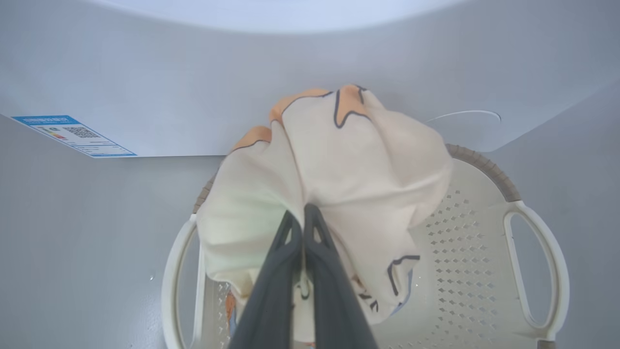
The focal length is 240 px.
The point at (67, 210) and the small blue label at (73, 135) sit about 15.1cm from each other.
Relative to the camera, the small blue label at (73, 135) sits at a depth of 25.4cm.
The distance of the point at (82, 314) from the point at (178, 64) is about 35.9cm.
Taking depth into account, the point at (153, 218) and the point at (261, 117) are 23.1cm apart.
Between the point at (178, 64) and the point at (261, 117), the greater distance from the camera belongs to the point at (261, 117).
The camera's distance to the point at (457, 149) comes out to 21.7cm.
The camera is separated from the point at (153, 218) by 33.6cm.
